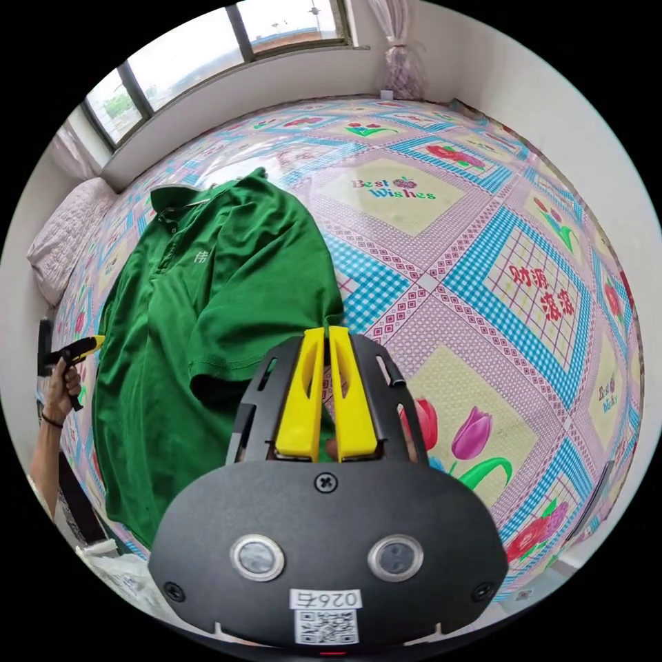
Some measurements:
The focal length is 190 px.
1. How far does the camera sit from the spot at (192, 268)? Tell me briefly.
Roughly 26.4 centimetres.
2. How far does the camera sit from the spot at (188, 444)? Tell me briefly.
Roughly 15.4 centimetres.
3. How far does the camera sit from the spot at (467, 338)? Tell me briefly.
Roughly 18.1 centimetres.
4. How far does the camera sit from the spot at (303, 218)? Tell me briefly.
Roughly 24.5 centimetres.
